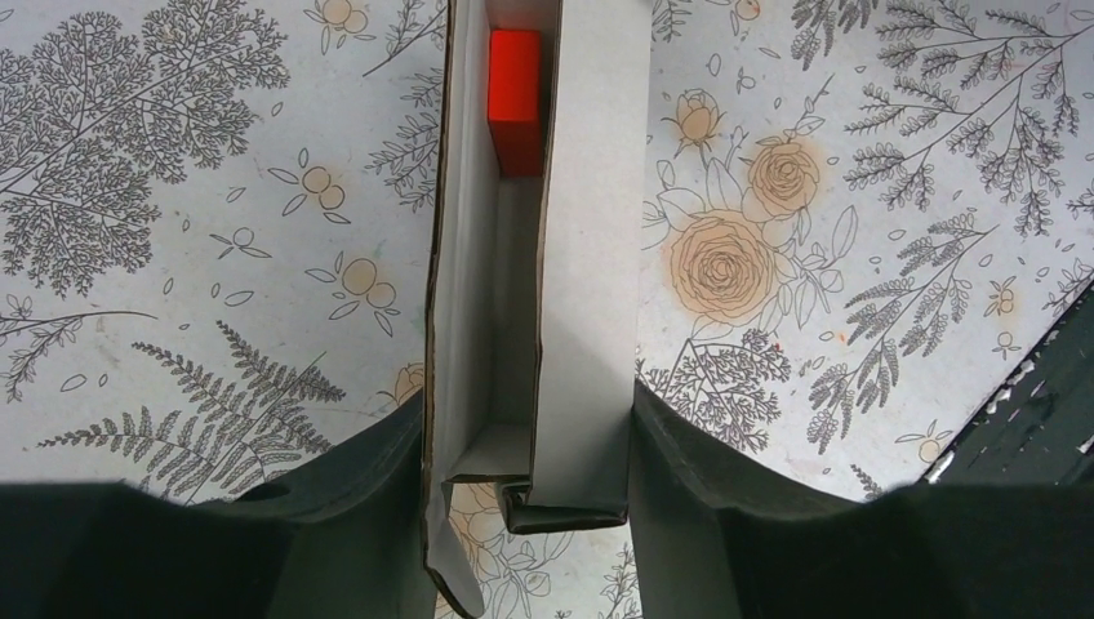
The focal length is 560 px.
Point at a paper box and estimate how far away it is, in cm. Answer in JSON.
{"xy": [503, 400], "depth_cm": 17.0}
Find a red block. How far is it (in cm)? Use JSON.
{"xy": [514, 44], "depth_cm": 14.5}
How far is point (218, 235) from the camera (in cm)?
18.8
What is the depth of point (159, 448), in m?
0.18
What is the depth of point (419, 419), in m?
0.11
